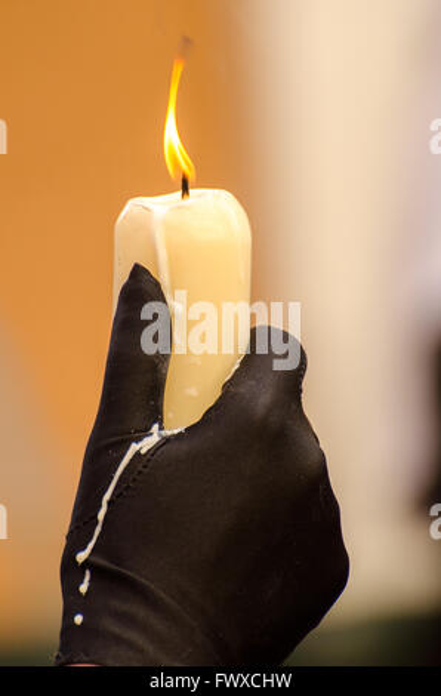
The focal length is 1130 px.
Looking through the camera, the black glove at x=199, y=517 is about 402 millimetres away.
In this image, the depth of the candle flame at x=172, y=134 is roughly 461 millimetres.
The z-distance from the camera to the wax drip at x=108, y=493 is 408 millimetres.
